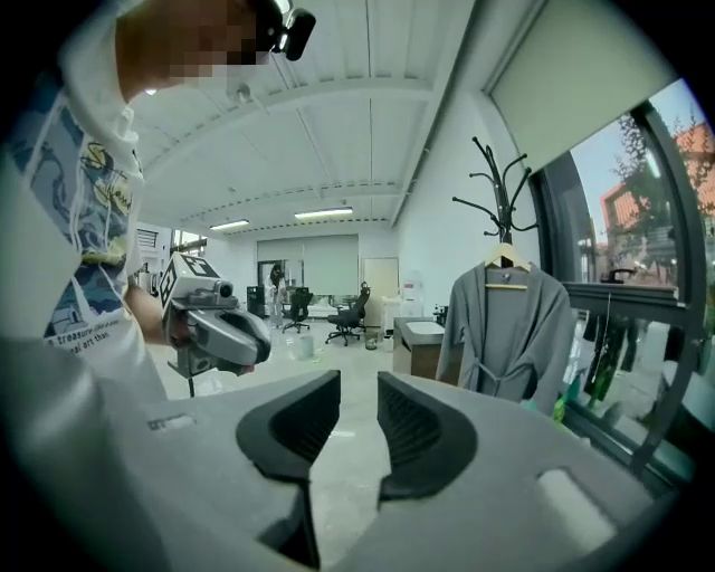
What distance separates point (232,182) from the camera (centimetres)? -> Approximately 226.9 centimetres.
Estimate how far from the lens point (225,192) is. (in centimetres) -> Roughly 253.5 centimetres.
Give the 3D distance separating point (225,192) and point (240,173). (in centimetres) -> Roughly 84.6 centimetres in a straight line.
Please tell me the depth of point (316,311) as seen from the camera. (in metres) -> Depth: 4.519 metres.
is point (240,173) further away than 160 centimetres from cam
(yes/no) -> Yes.
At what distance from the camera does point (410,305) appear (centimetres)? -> That's 230.2 centimetres.
